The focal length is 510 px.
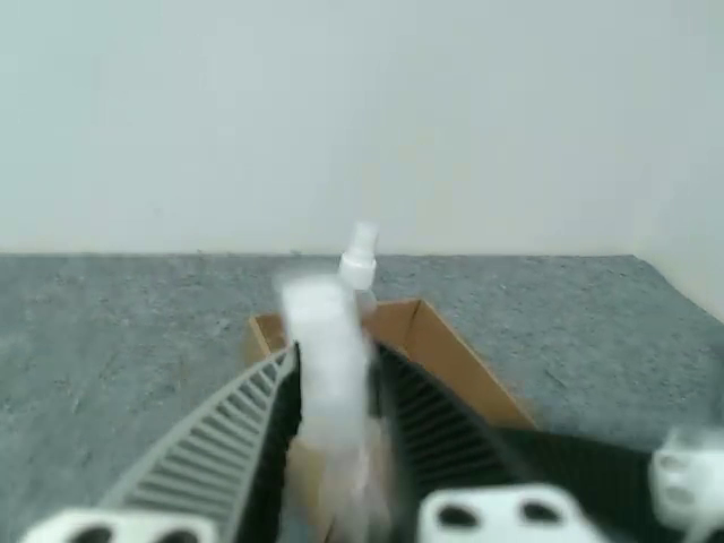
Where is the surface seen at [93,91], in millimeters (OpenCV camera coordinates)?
(-256, -178, 489)

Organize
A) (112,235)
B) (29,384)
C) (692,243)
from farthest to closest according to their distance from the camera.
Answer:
(692,243), (112,235), (29,384)

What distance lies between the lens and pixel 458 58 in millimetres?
572

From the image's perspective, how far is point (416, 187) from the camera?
675 mm

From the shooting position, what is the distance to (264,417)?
9.6 centimetres

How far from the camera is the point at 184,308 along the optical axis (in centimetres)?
50.2

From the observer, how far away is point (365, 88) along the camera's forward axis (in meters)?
0.569

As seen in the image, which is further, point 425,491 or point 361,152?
point 361,152

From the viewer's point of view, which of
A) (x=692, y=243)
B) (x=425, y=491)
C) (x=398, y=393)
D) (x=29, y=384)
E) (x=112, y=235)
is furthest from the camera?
(x=692, y=243)

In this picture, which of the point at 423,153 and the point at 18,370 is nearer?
the point at 18,370

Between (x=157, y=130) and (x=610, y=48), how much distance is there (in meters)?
0.535

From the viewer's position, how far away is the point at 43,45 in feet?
1.476

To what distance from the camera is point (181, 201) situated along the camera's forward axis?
0.586 metres

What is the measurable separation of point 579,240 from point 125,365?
688 millimetres

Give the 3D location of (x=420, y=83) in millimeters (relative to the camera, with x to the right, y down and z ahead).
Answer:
(67, -221, 581)

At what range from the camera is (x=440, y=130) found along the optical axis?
24.69 inches

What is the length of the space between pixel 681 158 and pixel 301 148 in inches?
22.89

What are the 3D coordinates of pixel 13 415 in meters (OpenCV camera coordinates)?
(-0.261, 0.104, 0.383)

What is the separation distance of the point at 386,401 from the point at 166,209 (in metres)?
0.540

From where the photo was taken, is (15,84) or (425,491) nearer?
(425,491)

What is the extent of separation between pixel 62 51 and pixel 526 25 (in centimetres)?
46.9

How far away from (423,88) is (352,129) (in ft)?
0.306

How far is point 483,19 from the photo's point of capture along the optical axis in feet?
1.800
